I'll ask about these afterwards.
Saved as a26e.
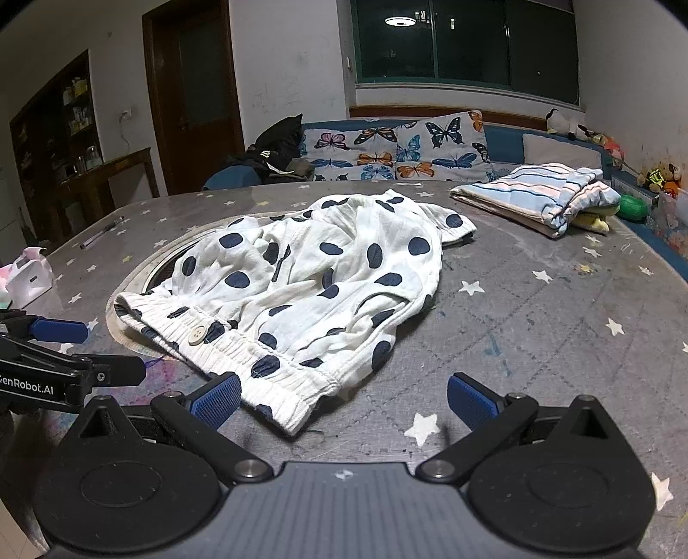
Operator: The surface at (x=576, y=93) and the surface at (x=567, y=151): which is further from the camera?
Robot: the surface at (x=576, y=93)
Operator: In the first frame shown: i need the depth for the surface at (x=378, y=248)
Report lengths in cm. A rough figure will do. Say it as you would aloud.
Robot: twenty-six centimetres
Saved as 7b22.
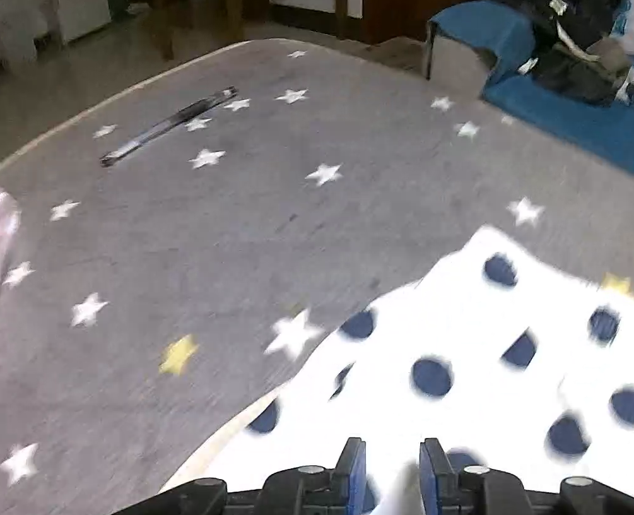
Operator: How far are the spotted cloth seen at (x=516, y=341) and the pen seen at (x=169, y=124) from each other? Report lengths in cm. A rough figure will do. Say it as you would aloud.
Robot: thirty-four centimetres
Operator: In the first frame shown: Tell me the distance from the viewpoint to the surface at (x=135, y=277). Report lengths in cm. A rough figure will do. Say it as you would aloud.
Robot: thirty-four centimetres
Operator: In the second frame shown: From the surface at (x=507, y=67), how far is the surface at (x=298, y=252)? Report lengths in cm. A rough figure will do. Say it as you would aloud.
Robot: one hundred eleven centimetres
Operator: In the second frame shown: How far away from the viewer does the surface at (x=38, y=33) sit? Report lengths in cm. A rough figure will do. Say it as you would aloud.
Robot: three hundred thirty-nine centimetres
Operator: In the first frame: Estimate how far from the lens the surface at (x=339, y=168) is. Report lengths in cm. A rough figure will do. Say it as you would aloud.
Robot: one hundred seventy-three centimetres
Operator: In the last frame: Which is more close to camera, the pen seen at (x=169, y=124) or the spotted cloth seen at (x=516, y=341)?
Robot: the spotted cloth
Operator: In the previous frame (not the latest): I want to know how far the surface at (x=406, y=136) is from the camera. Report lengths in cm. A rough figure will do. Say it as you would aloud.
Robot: one hundred sixty-six centimetres
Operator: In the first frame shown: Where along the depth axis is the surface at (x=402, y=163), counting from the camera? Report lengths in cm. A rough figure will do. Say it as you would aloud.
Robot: one hundred seventy centimetres
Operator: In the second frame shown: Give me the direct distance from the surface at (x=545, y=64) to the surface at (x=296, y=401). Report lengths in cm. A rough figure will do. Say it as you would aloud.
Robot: one hundred twenty-eight centimetres
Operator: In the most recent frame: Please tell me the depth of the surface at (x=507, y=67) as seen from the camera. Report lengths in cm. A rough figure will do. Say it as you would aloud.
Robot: one hundred twelve centimetres
